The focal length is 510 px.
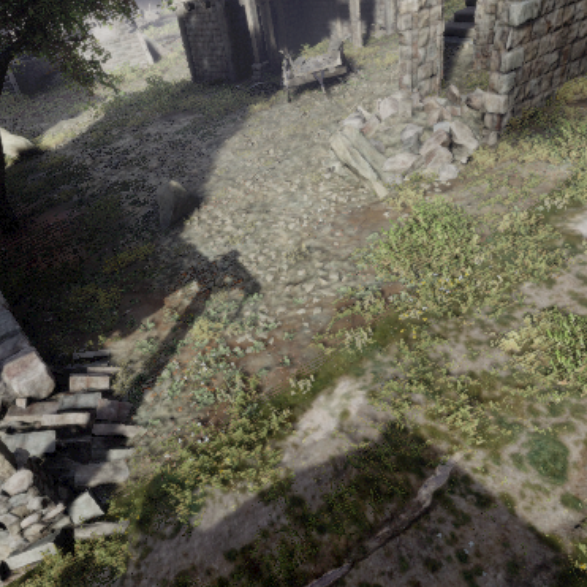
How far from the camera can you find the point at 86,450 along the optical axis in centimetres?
728

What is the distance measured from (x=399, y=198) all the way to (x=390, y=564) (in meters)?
7.40

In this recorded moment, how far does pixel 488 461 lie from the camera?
589 centimetres

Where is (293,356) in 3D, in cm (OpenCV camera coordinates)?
(0, 104, 809)

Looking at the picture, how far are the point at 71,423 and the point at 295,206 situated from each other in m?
6.77

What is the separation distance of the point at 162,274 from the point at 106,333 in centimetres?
185

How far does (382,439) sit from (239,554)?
226cm

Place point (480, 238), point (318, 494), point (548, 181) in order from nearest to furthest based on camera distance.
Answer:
point (318, 494)
point (480, 238)
point (548, 181)

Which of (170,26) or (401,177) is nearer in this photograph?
(401,177)

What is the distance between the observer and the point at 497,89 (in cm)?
1146

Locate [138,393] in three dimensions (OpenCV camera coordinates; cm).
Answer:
(-256, 167, 823)

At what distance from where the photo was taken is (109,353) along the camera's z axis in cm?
926

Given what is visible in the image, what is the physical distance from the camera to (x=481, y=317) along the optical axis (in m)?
7.68

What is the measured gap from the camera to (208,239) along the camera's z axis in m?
11.7

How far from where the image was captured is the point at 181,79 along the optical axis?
2850 cm

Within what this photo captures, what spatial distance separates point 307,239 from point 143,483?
582 centimetres

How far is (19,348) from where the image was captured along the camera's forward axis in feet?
27.6

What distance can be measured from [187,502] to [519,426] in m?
4.29

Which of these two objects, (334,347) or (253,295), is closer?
(334,347)

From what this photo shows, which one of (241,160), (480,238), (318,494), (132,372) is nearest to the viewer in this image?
(318,494)

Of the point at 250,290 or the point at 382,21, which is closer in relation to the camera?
the point at 250,290

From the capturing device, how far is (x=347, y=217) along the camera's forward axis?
35.7 feet

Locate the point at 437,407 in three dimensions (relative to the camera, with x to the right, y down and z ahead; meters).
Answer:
(1.90, 1.52, 6.56)
